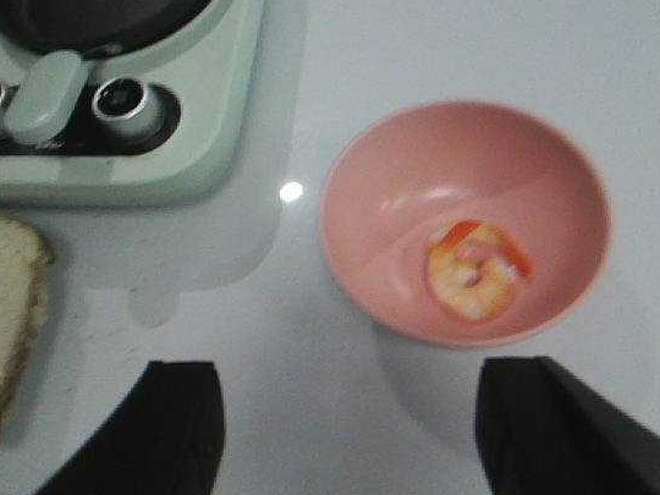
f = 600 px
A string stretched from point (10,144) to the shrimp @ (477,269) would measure 267 mm.
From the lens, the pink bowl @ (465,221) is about 320 mm away.
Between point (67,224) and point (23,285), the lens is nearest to point (23,285).
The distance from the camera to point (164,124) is 329 mm.
